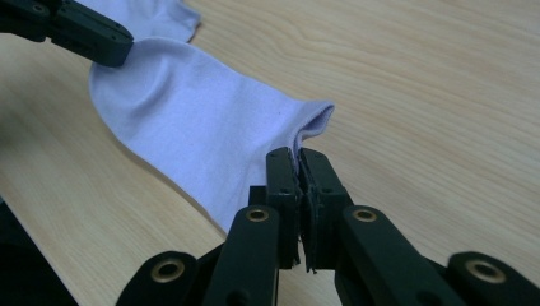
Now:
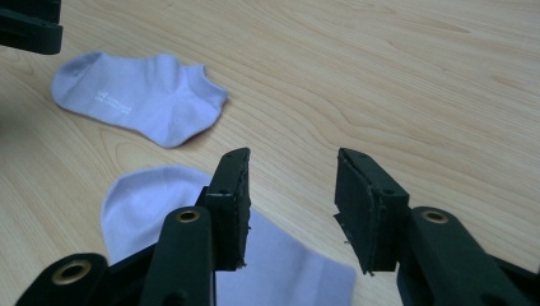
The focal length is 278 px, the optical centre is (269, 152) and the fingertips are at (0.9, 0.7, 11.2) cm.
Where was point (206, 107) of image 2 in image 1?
[181, 29]
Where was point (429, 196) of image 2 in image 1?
[364, 92]
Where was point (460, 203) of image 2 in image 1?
[388, 96]
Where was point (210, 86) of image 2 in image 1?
[185, 10]
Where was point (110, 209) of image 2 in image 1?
[98, 86]
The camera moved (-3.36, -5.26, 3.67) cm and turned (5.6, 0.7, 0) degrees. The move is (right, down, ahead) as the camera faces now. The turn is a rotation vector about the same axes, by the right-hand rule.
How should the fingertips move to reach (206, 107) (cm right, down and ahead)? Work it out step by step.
In image 1: (181, 29)
Lens distortion: small
Corrected for the turn = (181, 29) rotated by (-5.6, -0.7, 0) degrees = (181, 60)
Disparity in y = 60 − 107 = -47 px
Pixels from centre = 60 − 152 = -92 px
Depth = (focal length × move down − pixels from centre × move ahead) ÷ disparity = (278 × (-5.26) − (-92) × 3.67) ÷ (-47) = (-1462.28 − (-337.64)) ÷ (-47) = -1124.64 ÷ (-47) = 23.9 cm
Right of the camera = (x − centre x) × depth ÷ focal length = (206 − 269) × 23.9 ÷ 278 = -5.4 cm
Down from the camera = (y − centre y) × depth ÷ focal length = (107 − 152) × 23.9 ÷ 278 = -3.9 cm
From the fingertips = (right, down, depth) − fingertips = (-5.4, -3.9, 23.9) − (0.9, 0.7, 11.2) = (-6.3, -4.6, 12.7) cm
Between the fingers? no
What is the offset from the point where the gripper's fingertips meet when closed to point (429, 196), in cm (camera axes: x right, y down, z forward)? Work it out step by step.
In image 1: (364, 92)
Lens distortion: small
Corrected for the turn = (364, 92) rotated by (-5.6, -0.7, 0) degrees = (359, 120)
Disparity in y = 120 − 196 = -76 px
Pixels from centre = 120 − 152 = -32 px
Depth = (focal length × move down − pixels from centre × move ahead) ÷ disparity = (278 × (-5.26) − (-32) × 3.67) ÷ (-76) = (-1462.28 − (-117.44)) ÷ (-76) = -1344.84 ÷ (-76) = 17.7 cm
Right of the camera = (x − centre x) × depth ÷ focal length = (429 − 269) × 17.7 ÷ 278 = 10.2 cm
Down from the camera = (y − centre y) × depth ÷ focal length = (196 − 152) × 17.7 ÷ 278 = 2.8 cm
From the fingertips = (right, down, depth) − fingertips = (10.2, 2.8, 17.7) − (0.9, 0.7, 11.2) = (9.3, 2.1, 6.5) cm
Between the fingers? no
